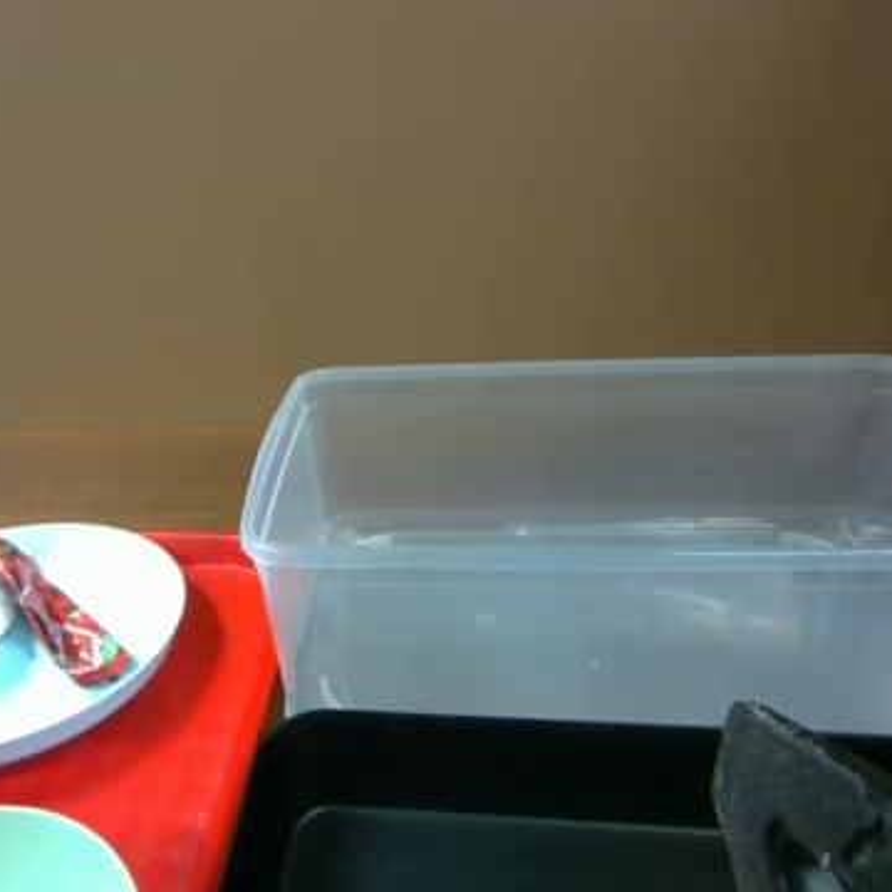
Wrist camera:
> Tool tip moves 20cm along its heading. Still short of the pale green round bowl located at (3, 846) afterwards? (Y/N)
N
> Hey, is the shallow black rectangular tray located at (395, 801) within 10cm of your fingertips right now? (Y/N)
N
> In gripper terms, how much left/right and up/down until the tool tip points at the pale green round bowl located at (3, 846)?
Move 10.4cm left and 15.1cm down to align with the pale green round bowl located at (3, 846).
